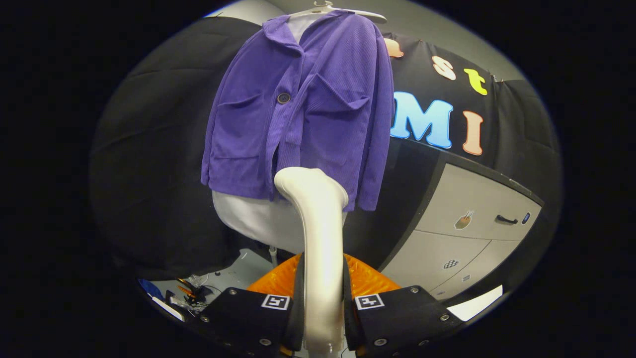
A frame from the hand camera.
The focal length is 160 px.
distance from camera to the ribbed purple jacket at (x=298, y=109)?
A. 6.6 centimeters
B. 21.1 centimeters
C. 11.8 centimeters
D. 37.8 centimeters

B

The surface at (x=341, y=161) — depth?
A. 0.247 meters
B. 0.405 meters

A

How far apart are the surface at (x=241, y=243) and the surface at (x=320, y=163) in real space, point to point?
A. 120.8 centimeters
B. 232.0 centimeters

A

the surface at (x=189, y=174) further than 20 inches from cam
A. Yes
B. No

A

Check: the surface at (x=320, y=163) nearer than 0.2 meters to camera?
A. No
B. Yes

A

